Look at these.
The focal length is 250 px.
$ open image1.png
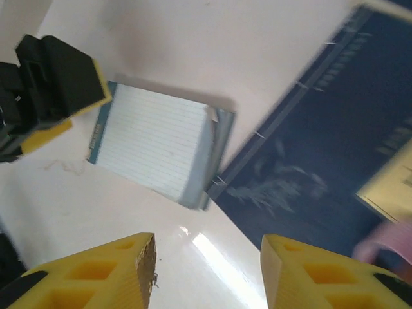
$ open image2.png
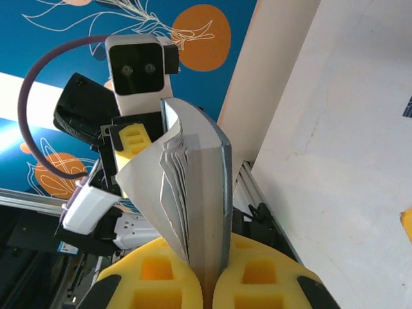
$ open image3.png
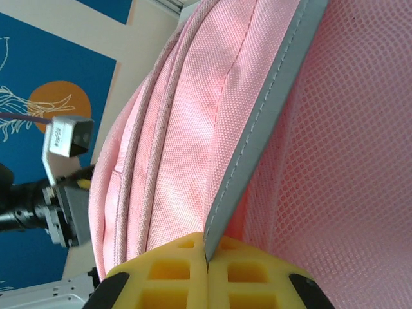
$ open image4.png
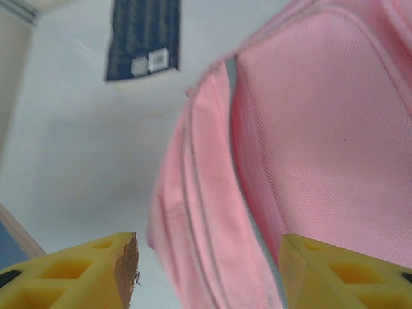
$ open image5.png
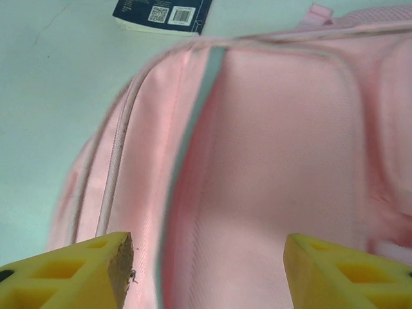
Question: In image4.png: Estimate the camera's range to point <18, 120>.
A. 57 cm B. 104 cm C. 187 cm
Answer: A.

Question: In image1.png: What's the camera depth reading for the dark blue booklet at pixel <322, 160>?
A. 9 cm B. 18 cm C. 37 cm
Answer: B.

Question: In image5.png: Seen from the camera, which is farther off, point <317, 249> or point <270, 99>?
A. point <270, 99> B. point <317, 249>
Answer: A.

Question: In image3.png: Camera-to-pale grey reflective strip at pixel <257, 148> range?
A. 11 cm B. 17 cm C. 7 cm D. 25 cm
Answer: C.

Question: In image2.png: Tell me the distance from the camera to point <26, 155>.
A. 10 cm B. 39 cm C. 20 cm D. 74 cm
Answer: D.

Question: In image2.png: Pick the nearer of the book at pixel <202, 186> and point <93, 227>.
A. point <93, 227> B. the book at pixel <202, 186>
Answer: B.

